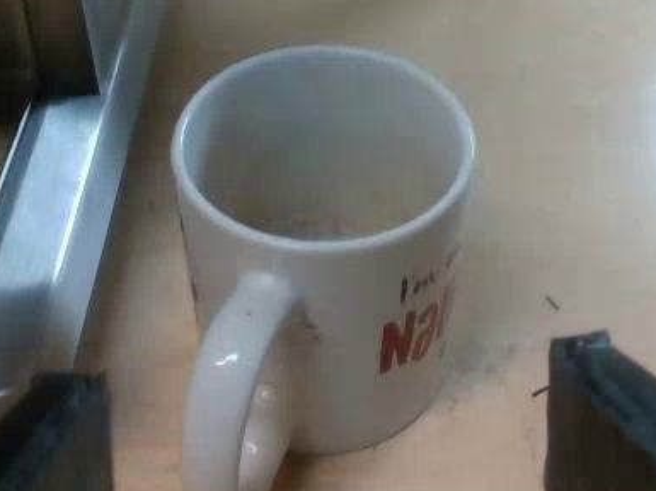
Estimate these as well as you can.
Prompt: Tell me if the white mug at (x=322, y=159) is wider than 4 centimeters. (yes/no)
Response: Yes

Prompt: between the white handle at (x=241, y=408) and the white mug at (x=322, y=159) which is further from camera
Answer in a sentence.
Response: The white mug sits farther back.

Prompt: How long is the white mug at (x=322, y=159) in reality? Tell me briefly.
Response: Approximately 12.0 centimeters.

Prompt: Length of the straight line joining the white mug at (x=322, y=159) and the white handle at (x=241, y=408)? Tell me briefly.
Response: Approximately 10.7 centimeters.

